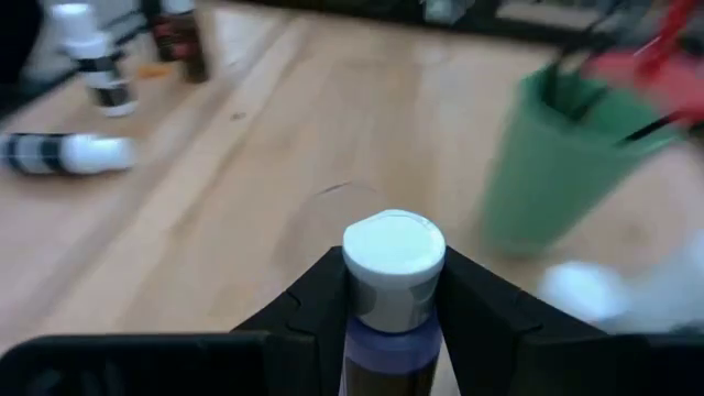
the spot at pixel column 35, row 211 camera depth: 0.282 m
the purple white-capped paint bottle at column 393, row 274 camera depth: 0.082 m
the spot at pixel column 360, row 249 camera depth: 0.088 m
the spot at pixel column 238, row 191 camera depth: 0.310 m
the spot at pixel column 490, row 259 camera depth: 0.277 m
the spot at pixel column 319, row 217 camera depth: 0.296 m
